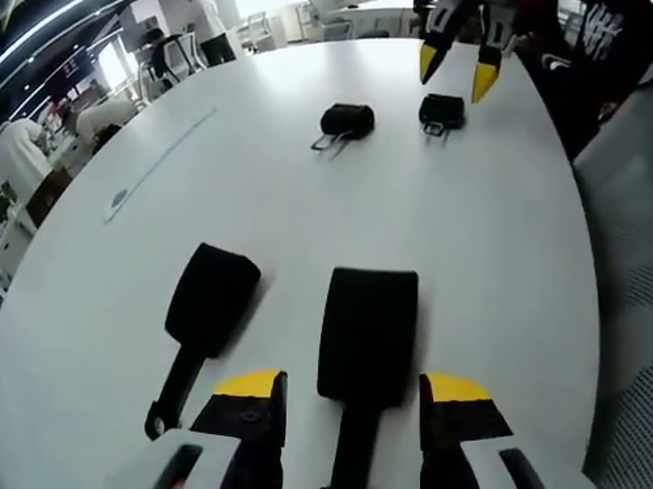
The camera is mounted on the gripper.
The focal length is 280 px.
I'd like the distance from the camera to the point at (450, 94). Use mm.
324 mm
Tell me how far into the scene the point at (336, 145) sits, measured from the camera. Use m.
0.289 m
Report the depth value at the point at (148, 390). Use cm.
16.6 cm
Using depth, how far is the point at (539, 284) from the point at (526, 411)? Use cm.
9.0 cm
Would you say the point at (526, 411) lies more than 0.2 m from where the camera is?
No
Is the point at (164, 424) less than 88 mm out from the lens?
No
